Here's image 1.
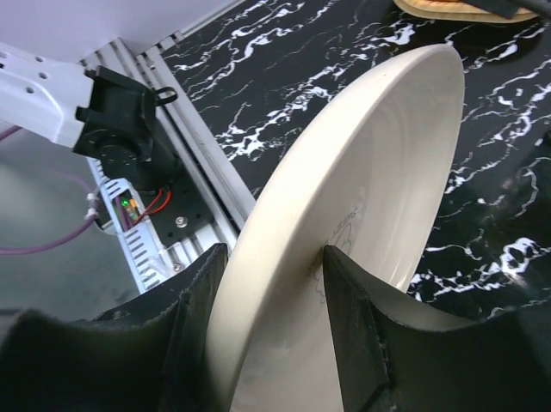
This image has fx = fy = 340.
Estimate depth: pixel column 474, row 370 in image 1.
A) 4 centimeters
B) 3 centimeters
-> A) 4 centimeters
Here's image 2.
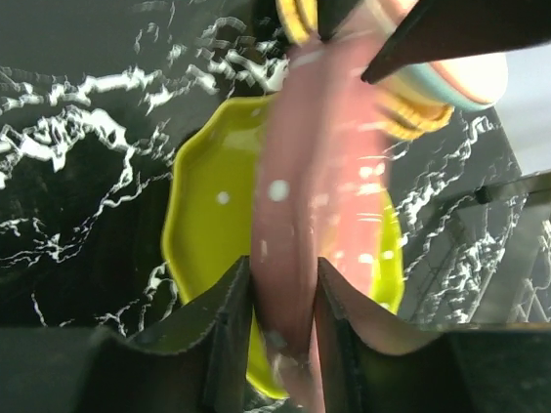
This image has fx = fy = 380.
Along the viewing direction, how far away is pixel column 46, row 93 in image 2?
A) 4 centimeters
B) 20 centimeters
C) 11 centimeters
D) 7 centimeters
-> B) 20 centimeters
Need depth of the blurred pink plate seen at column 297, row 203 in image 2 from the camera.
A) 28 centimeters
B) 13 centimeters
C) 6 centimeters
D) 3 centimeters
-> B) 13 centimeters
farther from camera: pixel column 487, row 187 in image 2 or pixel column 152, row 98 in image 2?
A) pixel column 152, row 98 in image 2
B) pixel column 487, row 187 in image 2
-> B) pixel column 487, row 187 in image 2
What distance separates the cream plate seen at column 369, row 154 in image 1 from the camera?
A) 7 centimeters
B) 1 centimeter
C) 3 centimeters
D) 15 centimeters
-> D) 15 centimeters
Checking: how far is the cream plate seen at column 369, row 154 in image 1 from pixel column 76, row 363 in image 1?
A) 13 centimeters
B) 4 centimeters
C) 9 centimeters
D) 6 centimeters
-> A) 13 centimeters
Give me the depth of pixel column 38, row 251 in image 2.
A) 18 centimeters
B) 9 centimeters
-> A) 18 centimeters
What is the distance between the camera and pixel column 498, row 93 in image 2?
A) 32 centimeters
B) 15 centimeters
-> A) 32 centimeters
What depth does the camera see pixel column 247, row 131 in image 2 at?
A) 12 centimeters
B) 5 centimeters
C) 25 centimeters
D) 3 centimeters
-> C) 25 centimeters
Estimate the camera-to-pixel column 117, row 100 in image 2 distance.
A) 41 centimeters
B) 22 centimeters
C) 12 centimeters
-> B) 22 centimeters
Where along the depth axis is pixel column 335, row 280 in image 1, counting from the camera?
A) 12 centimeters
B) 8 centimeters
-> A) 12 centimeters
